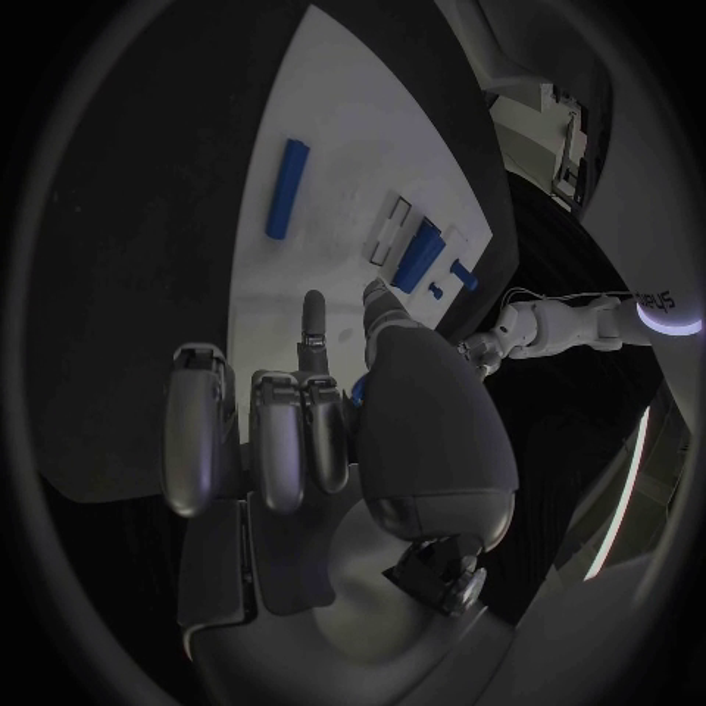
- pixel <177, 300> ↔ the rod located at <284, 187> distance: 10.3 cm
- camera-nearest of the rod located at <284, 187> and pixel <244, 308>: the rod located at <284, 187>
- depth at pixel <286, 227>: 11.8 cm
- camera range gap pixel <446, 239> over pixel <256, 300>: 7.2 cm
